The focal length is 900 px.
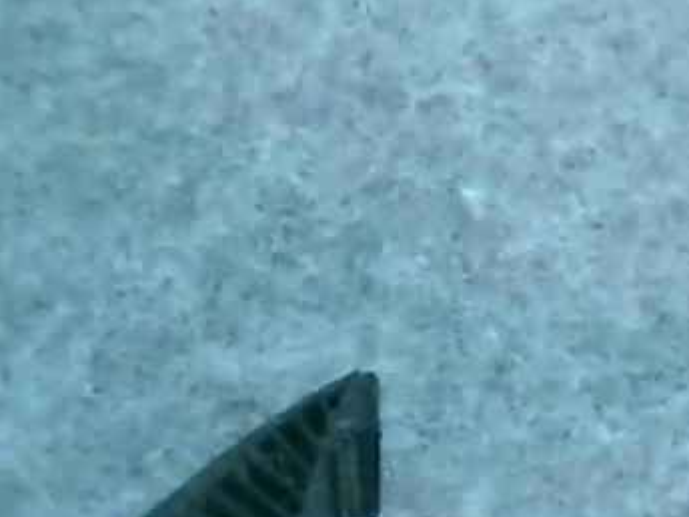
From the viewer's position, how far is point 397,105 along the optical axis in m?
0.128

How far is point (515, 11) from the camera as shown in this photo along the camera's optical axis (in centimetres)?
12.7

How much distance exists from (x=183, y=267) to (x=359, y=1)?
4.5cm

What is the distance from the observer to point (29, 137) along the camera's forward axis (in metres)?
0.131

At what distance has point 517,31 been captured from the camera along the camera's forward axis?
12.7cm

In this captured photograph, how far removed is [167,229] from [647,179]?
0.069m

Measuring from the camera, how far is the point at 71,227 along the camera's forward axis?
5.13 inches

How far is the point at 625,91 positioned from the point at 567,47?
0.035 feet

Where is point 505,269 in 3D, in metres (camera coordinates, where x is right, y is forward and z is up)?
(0.023, 0.127, -0.002)

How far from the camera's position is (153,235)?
0.425ft

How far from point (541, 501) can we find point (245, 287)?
5.2cm

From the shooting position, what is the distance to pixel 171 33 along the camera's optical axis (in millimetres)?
130

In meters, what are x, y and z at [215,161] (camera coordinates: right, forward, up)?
(-0.018, 0.129, 0.014)

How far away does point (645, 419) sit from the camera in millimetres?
127

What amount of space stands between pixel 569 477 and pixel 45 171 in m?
0.085

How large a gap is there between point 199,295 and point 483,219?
0.135ft

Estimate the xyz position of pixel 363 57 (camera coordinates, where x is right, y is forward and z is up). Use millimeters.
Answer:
(3, 128, 29)

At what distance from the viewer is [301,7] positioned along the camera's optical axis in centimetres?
12.9
